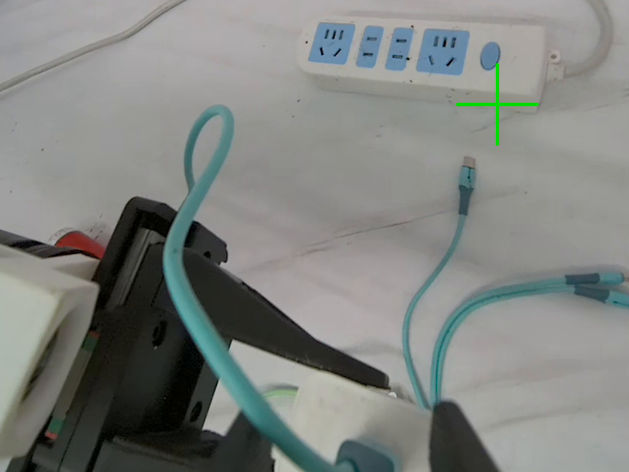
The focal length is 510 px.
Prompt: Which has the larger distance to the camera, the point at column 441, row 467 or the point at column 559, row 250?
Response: The point at column 559, row 250, by depth.

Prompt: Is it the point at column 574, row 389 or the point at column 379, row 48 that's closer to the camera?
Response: The point at column 574, row 389 is closest.

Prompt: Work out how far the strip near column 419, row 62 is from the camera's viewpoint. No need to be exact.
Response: The strip near column 419, row 62 sits about 0.35 meters away.

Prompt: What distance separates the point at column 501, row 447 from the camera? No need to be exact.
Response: Somewhere near 0.32 meters.

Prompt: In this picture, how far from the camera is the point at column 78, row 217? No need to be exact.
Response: I'd estimate 0.49 meters.

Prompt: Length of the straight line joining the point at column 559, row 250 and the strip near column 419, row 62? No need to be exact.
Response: Around 0.15 meters, point to point.

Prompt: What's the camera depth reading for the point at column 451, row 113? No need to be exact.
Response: Around 0.37 meters.

